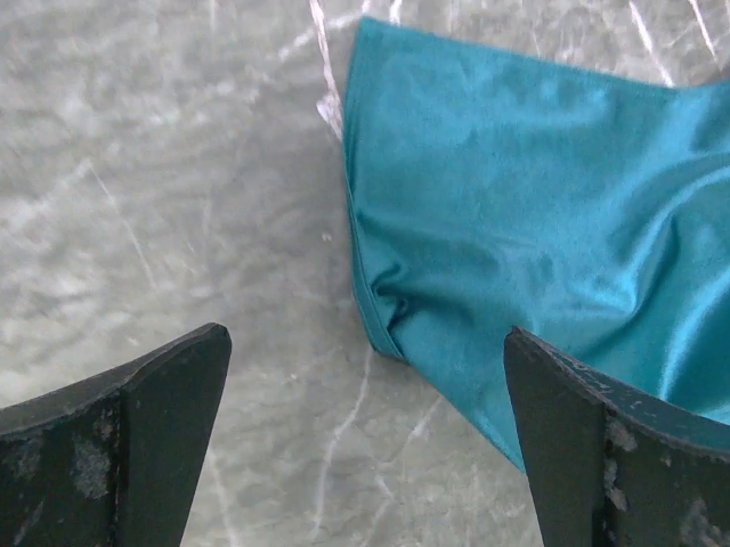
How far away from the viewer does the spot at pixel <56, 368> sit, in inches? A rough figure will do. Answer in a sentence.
The depth of the spot at pixel <56, 368> is 9 inches.
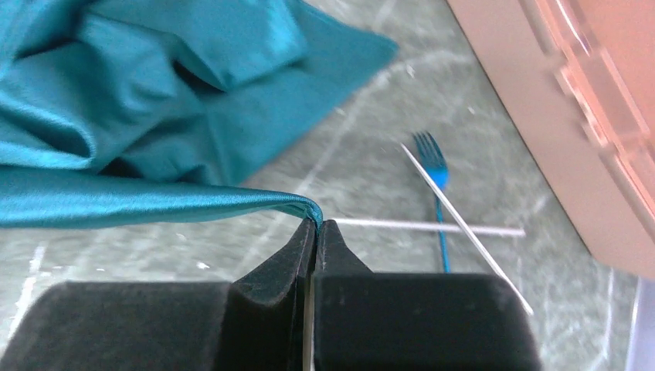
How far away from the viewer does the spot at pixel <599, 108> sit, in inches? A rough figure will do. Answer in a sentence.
The depth of the spot at pixel <599, 108> is 10 inches.
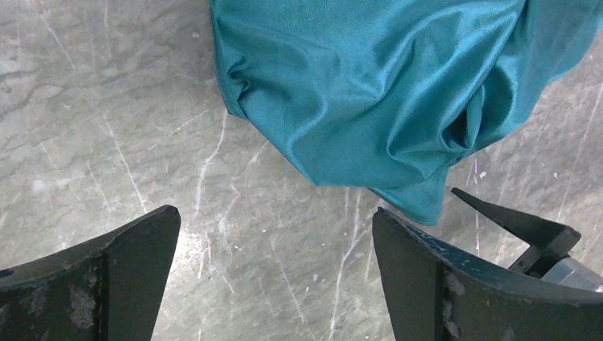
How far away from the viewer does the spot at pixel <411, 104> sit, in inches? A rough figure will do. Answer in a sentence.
The depth of the spot at pixel <411, 104> is 12 inches.
